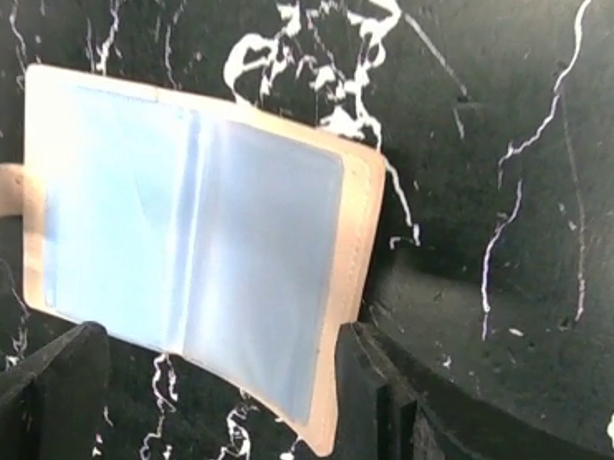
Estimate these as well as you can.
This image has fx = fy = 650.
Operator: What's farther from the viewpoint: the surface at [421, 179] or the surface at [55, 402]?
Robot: surface at [421, 179]
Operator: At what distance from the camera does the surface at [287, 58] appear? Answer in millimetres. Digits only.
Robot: 220
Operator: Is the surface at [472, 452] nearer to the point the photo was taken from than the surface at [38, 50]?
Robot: Yes
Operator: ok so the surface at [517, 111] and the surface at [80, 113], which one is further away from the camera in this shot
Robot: surface at [80, 113]
